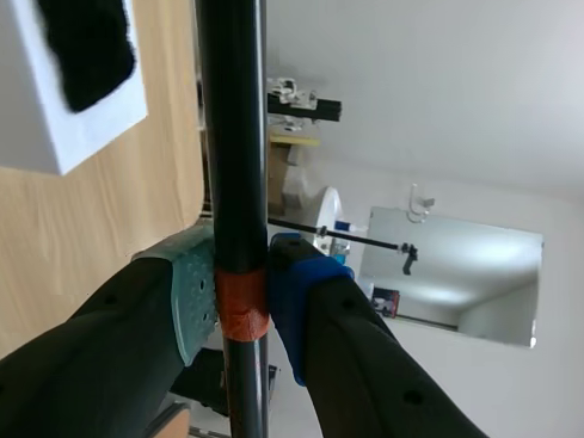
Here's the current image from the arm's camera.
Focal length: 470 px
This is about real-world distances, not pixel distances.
the spot at pixel <535, 131> distance from the spot at pixel <321, 172>: 3.8 feet.
farthest of the spot at pixel <510, 168> and the spot at pixel <321, 172>: The spot at pixel <321, 172>.
distance from camera to the spot at pixel <94, 207>: 1.5 feet.
more distant of the spot at pixel <499, 368> / the spot at pixel <535, 131>: The spot at pixel <499, 368>.
depth at the spot at pixel <197, 159>: 2.2 feet.
camera range to the spot at pixel <292, 176>: 8.6 feet.
